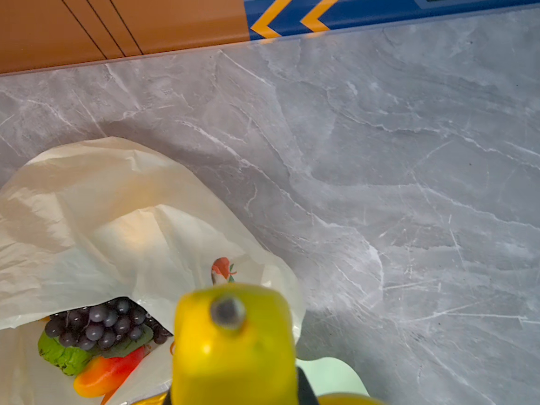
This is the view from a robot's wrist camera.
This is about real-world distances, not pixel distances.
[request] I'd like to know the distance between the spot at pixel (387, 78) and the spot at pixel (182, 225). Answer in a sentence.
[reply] It's about 0.375 meters.
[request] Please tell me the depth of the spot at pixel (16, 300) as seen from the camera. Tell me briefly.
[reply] Roughly 0.212 meters from the viewpoint.
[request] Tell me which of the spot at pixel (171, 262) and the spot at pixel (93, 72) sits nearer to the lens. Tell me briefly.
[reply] The spot at pixel (171, 262), by the look of it.
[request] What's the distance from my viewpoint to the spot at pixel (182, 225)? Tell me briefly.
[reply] 0.306 meters or so.
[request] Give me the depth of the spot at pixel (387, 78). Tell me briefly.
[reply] Somewhere near 0.489 meters.
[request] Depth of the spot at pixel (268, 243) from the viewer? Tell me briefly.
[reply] Looks like 0.431 meters.
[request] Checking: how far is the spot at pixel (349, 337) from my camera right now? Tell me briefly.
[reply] 0.391 meters from the camera.
